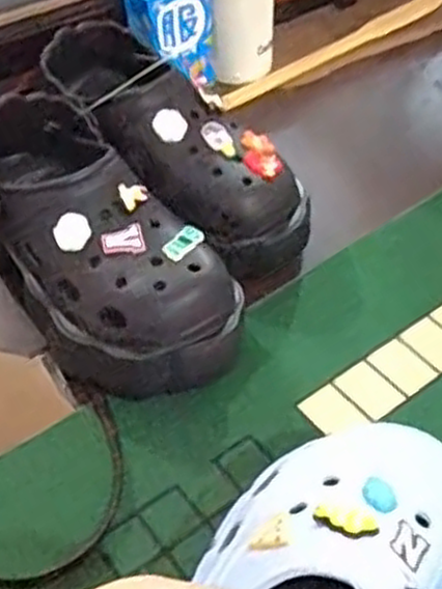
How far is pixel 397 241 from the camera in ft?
2.04

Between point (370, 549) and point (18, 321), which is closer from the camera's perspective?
point (370, 549)

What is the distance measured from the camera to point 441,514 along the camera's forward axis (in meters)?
0.39

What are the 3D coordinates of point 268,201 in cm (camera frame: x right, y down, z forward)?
(3.2, -6.4, 56.8)

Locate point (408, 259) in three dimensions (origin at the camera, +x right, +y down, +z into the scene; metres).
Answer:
(0.137, -0.026, 0.610)

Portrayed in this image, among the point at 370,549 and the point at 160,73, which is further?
the point at 160,73

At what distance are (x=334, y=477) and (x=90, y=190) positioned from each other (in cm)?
24.1

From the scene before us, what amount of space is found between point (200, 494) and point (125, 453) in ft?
0.17

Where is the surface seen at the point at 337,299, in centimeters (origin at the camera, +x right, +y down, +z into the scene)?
(8.2, 0.3, 58.4)

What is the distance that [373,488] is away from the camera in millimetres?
392

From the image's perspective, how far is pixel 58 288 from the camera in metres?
0.51

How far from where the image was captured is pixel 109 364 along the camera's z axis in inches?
20.68

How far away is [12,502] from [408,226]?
1.149 ft

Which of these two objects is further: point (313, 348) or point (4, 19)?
point (4, 19)

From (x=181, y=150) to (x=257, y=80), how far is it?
8.68 inches

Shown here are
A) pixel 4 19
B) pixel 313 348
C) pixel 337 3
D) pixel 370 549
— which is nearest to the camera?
pixel 370 549

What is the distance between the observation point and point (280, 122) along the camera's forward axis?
2.306 ft

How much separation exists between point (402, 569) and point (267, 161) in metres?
0.31

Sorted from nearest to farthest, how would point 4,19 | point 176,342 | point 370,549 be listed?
point 370,549 → point 176,342 → point 4,19

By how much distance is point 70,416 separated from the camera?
51.1cm

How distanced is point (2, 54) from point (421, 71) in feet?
1.27

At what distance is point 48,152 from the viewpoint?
2.013 ft

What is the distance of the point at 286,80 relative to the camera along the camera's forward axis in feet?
2.52
